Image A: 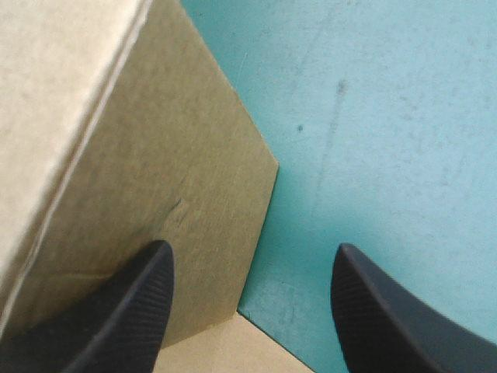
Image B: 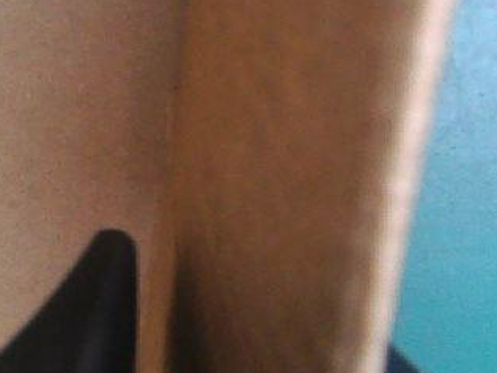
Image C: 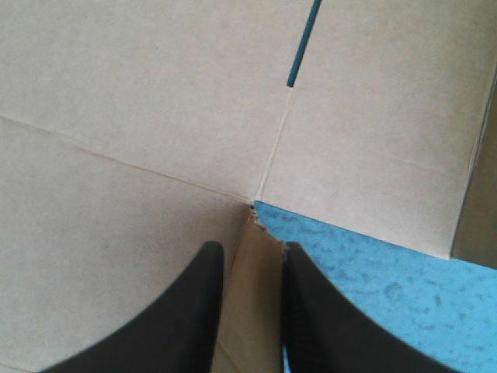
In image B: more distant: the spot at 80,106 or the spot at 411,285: the spot at 411,285
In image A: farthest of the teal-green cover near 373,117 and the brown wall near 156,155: the teal-green cover
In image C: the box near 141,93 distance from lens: 0.182 m
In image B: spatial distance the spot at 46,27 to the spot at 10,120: 0.020 m
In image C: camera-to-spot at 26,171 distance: 0.174 m
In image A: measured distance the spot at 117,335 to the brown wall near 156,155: 0.047 m
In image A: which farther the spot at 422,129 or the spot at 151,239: the spot at 422,129
